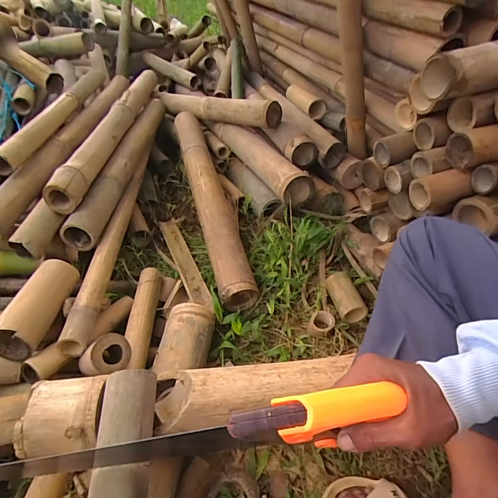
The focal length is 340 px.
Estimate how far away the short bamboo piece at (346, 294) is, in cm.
71.4
